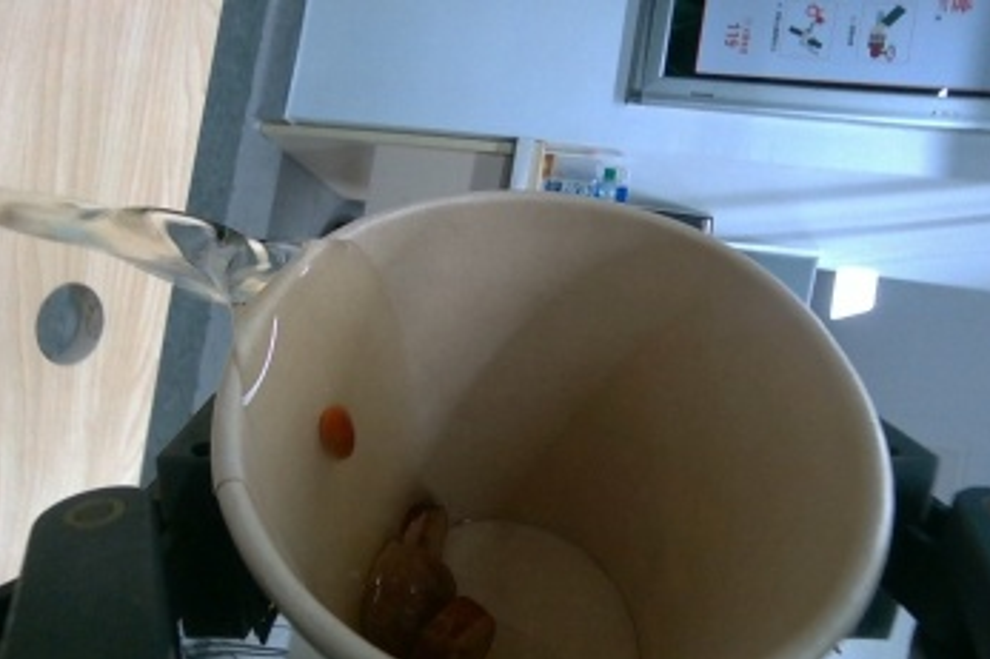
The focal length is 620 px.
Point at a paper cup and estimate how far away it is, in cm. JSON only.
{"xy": [543, 429], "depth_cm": 13.5}
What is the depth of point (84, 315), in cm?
37.4
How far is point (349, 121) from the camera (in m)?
1.54
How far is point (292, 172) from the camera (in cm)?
178.3
